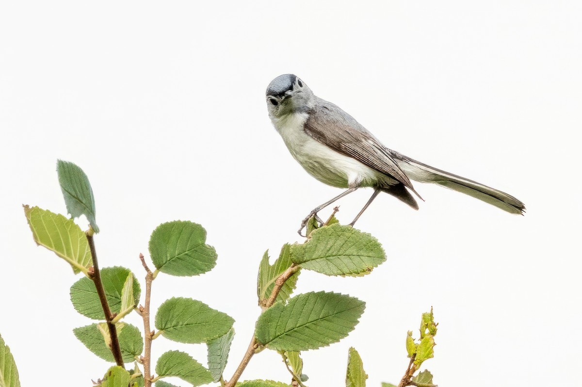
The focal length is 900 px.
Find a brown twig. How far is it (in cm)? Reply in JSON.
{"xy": [104, 300], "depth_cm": 31.4}
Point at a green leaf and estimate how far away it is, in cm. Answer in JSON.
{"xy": [308, 320], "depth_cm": 34.3}
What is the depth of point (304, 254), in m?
0.347
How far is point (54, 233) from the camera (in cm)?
31.6
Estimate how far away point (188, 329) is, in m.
0.346
